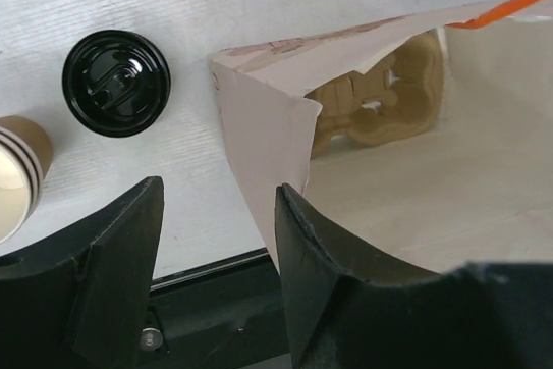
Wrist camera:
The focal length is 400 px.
Which way should a wrist camera swing, left or right, to re-center its view from the brown cup carrier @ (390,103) to the black lid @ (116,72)? left
To tow the brown cup carrier farther from the black lid, which way should the robot drag it, left or right? right
